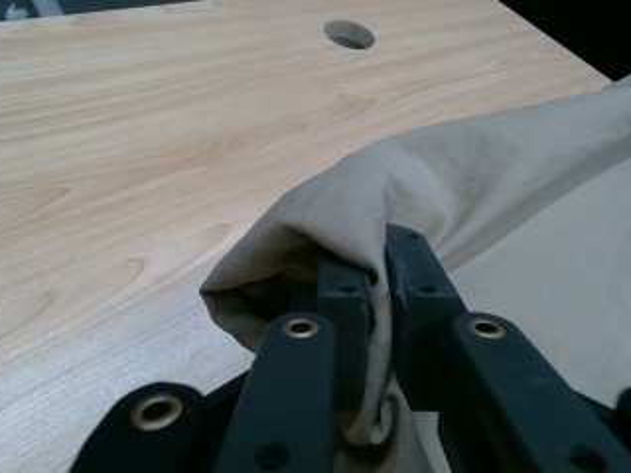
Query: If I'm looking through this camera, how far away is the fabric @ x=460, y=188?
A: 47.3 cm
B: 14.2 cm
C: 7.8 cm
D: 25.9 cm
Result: B
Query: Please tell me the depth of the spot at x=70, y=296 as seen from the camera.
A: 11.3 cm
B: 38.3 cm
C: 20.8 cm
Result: C
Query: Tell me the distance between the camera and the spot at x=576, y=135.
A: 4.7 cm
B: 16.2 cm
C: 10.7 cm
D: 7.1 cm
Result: B
